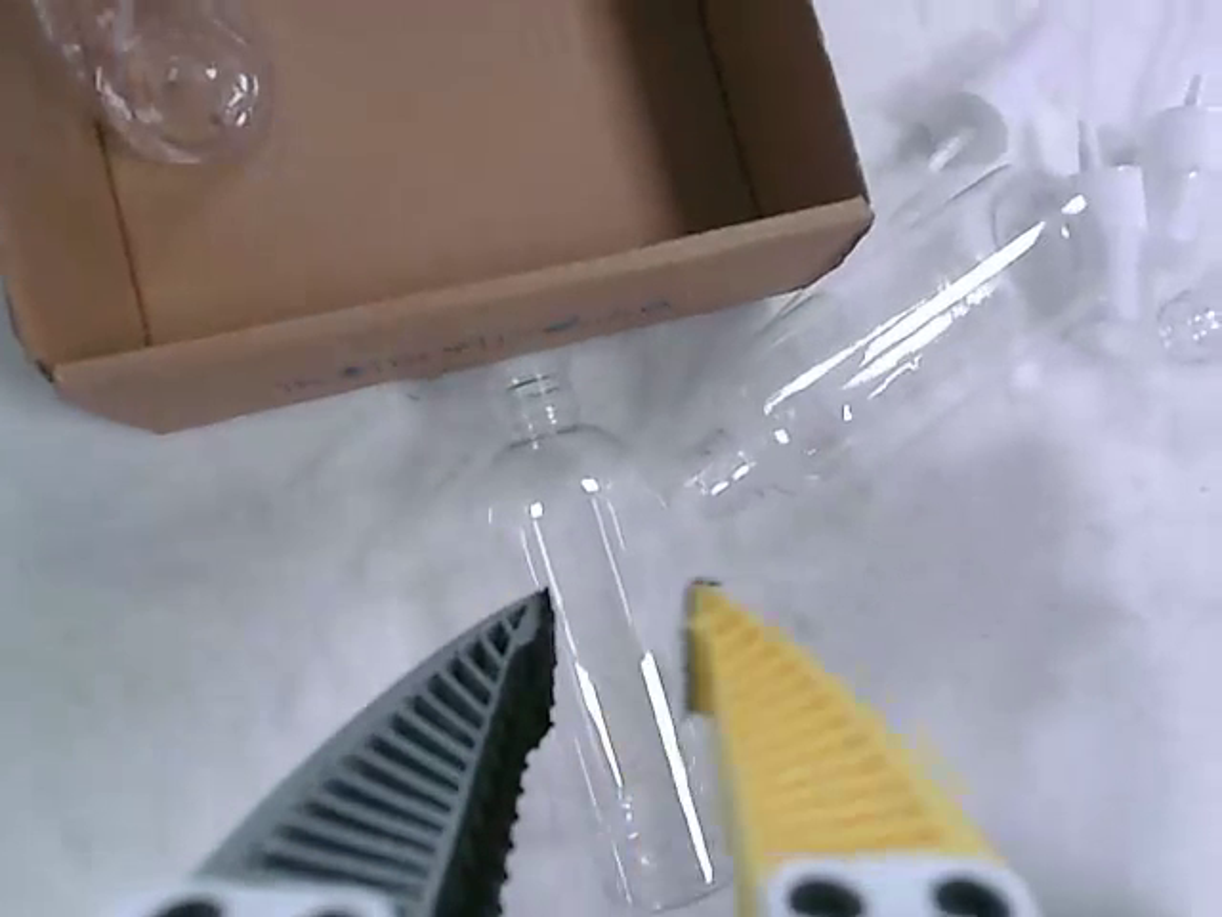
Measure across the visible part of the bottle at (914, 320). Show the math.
Real size ≈ 13.8 cm
Opposite edges: (676, 497), (1083, 197)
Size in pixels = √((1083 - 676)² + (497 - 197)²) = 506 px
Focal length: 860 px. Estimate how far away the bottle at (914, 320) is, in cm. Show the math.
Depth = focal length · real size / size in pixels = 860 · 13.8 / 506 = 23.5 cm
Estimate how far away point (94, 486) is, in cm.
19.4
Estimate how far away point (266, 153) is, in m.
0.209
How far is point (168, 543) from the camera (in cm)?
19.5
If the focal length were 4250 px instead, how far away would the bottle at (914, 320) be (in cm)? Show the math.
Depth = focal length · real size / size in pixels = 4250 · 13.8 / 506 = 115.9 cm
